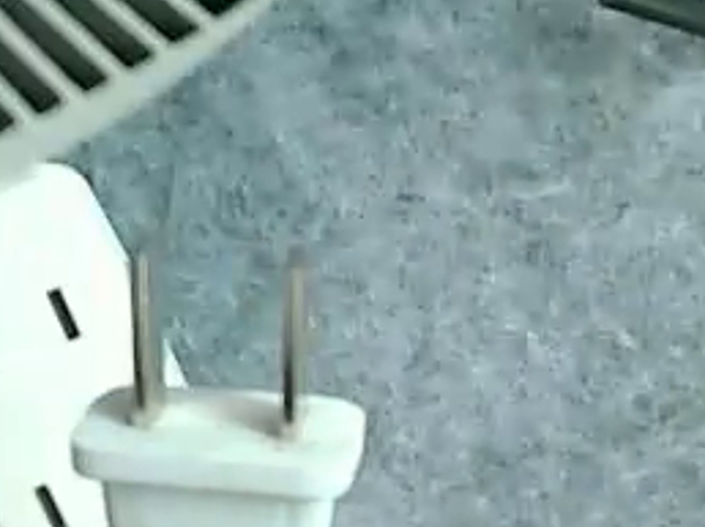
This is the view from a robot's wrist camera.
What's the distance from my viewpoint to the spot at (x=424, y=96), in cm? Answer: ~19.4cm
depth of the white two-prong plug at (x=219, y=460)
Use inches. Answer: ~4.5in
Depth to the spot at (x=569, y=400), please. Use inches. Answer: ~7.8in
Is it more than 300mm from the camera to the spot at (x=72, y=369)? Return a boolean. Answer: False
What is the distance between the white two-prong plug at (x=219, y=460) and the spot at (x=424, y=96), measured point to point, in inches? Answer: ~3.7in
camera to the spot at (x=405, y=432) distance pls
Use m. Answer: ~0.194m
